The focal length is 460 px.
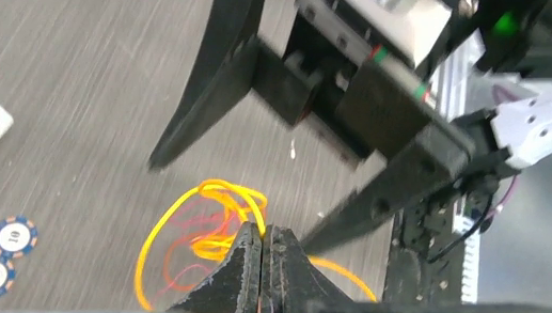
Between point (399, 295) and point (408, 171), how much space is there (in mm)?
399

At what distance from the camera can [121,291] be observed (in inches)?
17.96

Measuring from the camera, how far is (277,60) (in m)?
0.25

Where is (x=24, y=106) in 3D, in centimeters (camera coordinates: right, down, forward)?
(-27.4, -5.4, 50.2)

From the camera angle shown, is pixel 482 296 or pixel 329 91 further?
pixel 482 296

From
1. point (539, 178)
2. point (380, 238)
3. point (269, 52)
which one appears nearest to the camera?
point (269, 52)

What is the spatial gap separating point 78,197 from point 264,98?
293 mm

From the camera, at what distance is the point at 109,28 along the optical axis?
1.886ft

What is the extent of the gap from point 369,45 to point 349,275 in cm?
38.9

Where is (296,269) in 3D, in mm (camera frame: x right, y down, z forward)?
(4, 25, 100)

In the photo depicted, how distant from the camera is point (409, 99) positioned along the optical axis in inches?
7.58

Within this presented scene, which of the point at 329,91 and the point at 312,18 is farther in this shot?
the point at 329,91

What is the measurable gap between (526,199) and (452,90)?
0.20 m

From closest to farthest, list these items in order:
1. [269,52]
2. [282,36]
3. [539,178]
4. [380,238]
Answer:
[269,52] → [380,238] → [282,36] → [539,178]

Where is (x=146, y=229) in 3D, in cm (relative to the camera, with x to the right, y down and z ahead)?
(-13.8, 7.8, 48.9)

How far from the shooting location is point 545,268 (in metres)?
0.63

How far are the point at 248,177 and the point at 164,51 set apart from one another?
193 millimetres

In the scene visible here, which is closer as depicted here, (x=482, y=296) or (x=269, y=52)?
(x=269, y=52)

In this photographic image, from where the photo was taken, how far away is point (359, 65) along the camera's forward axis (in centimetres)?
21.0

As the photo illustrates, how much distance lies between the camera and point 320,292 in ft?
0.29

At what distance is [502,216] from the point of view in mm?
648

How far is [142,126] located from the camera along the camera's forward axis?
0.54 m

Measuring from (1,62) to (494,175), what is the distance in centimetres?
56.1
